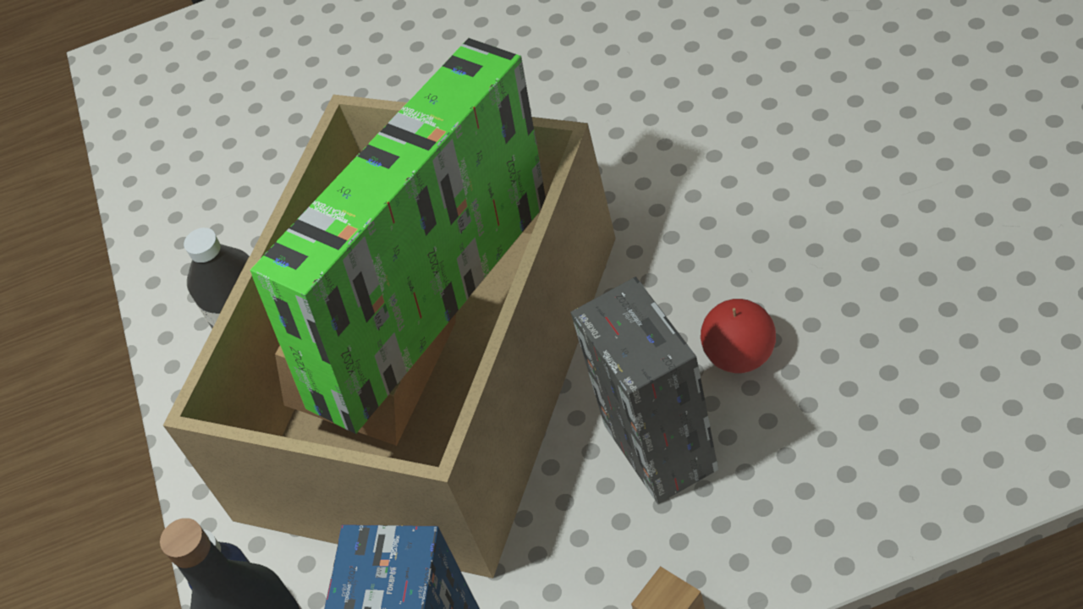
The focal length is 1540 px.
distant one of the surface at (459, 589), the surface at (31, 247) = surface at (31, 247)
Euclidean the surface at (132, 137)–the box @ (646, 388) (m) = 0.8
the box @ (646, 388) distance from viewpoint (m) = 1.2
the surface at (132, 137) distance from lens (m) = 1.8
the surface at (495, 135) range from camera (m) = 1.3
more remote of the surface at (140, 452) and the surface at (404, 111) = surface at (140, 452)
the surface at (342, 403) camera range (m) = 1.3
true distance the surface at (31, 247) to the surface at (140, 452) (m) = 0.5
